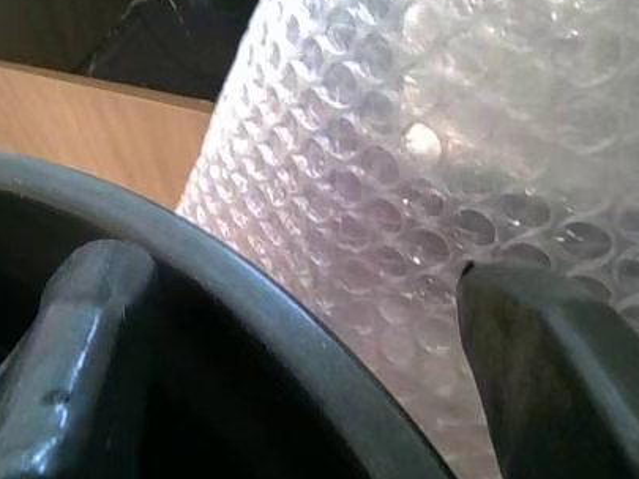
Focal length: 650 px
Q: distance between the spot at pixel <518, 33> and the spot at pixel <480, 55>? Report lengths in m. 0.007 m or so.
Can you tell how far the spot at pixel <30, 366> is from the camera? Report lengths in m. About 0.064 m.
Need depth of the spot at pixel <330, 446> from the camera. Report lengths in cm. 9.1 cm.
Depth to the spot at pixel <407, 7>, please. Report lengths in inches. Depth: 4.2 in.
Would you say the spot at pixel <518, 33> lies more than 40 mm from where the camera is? yes
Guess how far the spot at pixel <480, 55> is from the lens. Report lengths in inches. It's 4.0 in away.
